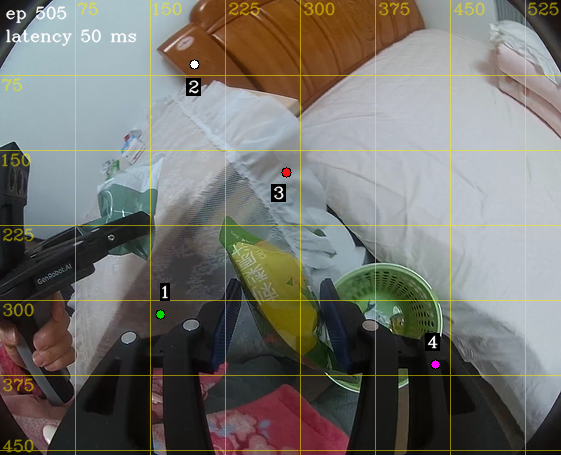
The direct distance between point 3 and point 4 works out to twenty-seven centimetres.
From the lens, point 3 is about twenty-eight centimetres away.
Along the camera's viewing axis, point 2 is forty-six centimetres out.
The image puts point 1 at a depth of thirty-two centimetres.
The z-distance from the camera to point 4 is five centimetres.
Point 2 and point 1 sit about sixty-five centimetres from each other.
